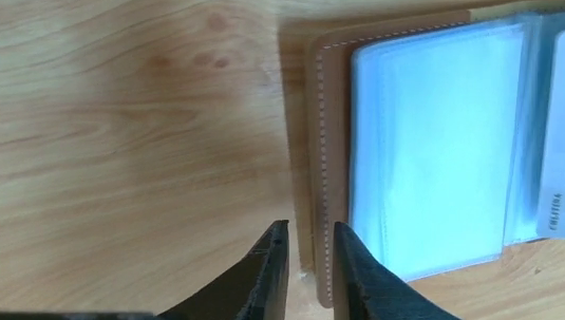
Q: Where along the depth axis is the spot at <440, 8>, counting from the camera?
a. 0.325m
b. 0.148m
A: b.
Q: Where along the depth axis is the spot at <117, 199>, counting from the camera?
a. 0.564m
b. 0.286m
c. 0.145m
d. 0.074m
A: c.
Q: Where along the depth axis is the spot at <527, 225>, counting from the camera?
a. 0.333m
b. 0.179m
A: b.
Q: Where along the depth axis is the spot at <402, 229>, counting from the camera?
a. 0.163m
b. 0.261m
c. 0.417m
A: a.
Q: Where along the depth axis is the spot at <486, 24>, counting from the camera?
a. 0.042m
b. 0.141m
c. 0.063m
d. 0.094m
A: b.
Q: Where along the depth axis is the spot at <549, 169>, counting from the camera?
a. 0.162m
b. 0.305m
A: a.
